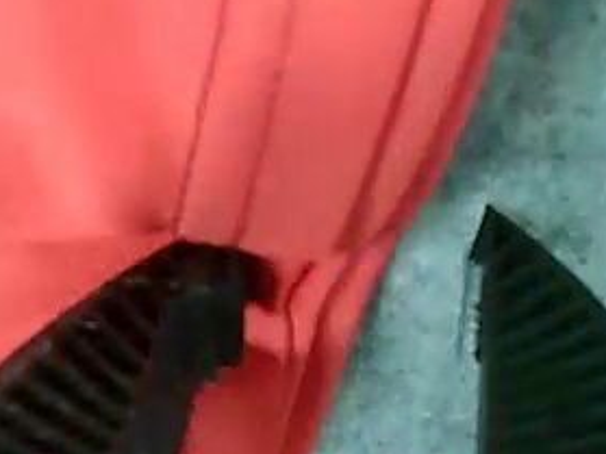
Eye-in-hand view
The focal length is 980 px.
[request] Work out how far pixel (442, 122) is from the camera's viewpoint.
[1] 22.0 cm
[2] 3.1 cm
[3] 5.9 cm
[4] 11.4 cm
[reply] [4] 11.4 cm
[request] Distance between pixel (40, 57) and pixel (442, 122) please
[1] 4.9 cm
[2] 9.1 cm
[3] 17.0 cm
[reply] [1] 4.9 cm
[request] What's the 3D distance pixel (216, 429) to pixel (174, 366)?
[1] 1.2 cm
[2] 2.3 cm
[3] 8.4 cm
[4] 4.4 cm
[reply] [2] 2.3 cm
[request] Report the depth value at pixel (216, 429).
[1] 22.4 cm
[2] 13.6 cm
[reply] [2] 13.6 cm
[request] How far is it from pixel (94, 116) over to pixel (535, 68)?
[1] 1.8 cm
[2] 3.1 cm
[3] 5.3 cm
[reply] [3] 5.3 cm
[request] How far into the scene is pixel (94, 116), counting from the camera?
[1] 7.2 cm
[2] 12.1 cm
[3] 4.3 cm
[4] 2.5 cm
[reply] [2] 12.1 cm
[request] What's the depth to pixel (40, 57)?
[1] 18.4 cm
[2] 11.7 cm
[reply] [2] 11.7 cm
